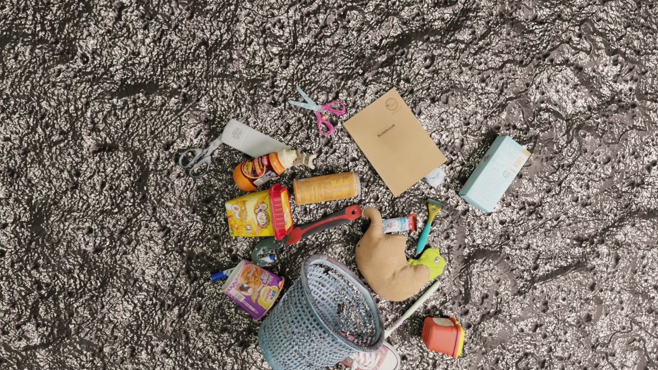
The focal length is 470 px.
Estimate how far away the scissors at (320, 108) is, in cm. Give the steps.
Edges: (296, 86), (345, 112)
Physical span across the view: about 12.6 cm
Span in pixels = sqrt((345 - 296)^2 + (112 - 86)^2) = 55 px
Distance from the camera = focal length * physical span / span in pixels = 470 * 12.6 / 55 = 107.7 cm
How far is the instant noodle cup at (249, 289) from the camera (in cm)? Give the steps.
Edges: (230, 273), (275, 301)
Physical span across the view: about 11.5 cm
Span in pixels = sqrt((275 - 230)^2 + (301 - 273)^2) = 53 px
Distance from the camera = focal length * physical span / span in pixels = 470 * 11.5 / 53 = 102.0 cm
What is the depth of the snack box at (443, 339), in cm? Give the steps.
Edges: (421, 334), (464, 334)
Physical span across the view: about 10.2 cm
Span in pixels = 464 - 421 = 43 px
Distance from the camera = focal length * physical span / span in pixels = 470 * 10.2 / 43 = 111.5 cm
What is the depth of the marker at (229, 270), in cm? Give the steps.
Edges: (211, 278), (275, 257)
Physical span across the view: about 15.3 cm
Span in pixels = sqrt((275 - 211)^2 + (278 - 257)^2) = 67 px
Distance from the camera = focal length * physical span / span in pixels = 470 * 15.3 / 67 = 107.3 cm
